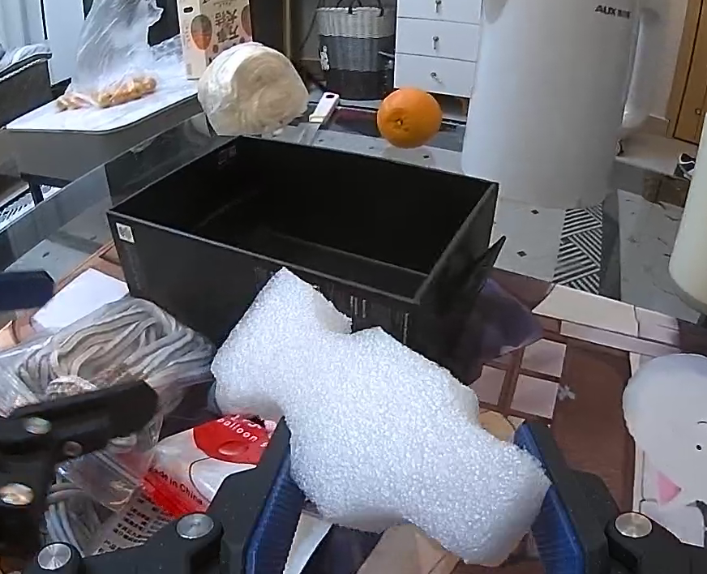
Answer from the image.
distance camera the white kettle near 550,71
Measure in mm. Approximately 339 mm
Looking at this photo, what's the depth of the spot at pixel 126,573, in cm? Approximately 6.6 cm
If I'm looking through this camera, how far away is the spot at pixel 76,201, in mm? Approximately 440 mm
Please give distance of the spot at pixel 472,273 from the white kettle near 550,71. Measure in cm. Approximately 20.8 cm
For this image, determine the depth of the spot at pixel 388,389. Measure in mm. Approximately 101 mm
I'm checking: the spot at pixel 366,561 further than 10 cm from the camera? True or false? True
